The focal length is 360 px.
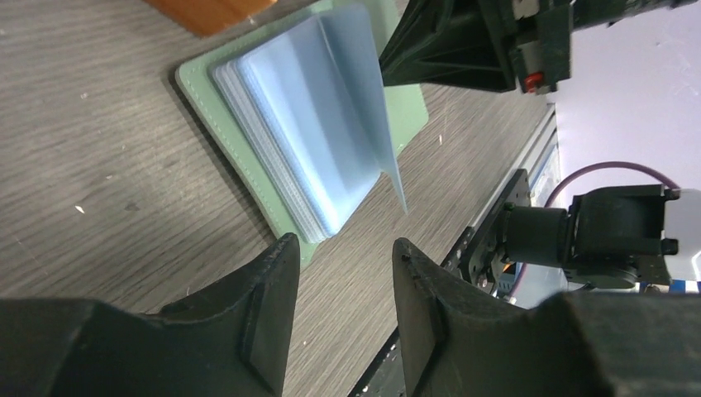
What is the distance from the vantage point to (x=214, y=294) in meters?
0.086

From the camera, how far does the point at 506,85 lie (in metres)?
0.185

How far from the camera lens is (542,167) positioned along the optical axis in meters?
0.543

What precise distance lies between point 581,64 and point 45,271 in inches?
25.78

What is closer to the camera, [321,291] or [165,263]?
[165,263]

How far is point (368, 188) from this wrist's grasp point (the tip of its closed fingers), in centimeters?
6.1

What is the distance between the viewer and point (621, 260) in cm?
29.9

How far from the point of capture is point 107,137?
0.120 metres

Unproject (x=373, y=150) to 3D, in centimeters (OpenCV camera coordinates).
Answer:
(1.3, -2.9, 20.5)

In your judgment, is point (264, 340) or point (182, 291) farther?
point (182, 291)

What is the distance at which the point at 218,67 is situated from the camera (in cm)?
14.4

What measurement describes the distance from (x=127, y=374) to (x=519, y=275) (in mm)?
467

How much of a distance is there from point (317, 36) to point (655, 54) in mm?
545

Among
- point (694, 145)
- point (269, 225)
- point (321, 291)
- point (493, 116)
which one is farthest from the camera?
point (694, 145)

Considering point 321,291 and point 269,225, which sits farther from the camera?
point 321,291

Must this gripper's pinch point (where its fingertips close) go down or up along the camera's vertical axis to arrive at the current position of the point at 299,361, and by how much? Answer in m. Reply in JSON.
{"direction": "down", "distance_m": 0.068}

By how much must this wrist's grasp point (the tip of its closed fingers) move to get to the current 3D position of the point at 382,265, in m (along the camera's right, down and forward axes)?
(0.024, 0.026, 0.095)

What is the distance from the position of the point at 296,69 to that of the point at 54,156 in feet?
0.314

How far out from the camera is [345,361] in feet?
0.720

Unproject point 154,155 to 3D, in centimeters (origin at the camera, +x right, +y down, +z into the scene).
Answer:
(-7.3, -1.7, 13.2)

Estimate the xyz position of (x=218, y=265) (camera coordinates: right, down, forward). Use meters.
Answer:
(-0.057, 0.028, 0.153)

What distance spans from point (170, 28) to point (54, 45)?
38mm

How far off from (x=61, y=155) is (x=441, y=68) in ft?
0.571

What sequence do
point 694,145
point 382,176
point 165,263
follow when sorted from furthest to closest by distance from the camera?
point 694,145, point 382,176, point 165,263

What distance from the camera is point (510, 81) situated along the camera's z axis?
0.173 meters

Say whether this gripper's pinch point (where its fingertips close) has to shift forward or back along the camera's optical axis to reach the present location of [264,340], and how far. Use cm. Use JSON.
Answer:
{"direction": "back", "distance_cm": 6.2}

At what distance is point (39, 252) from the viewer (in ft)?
0.355
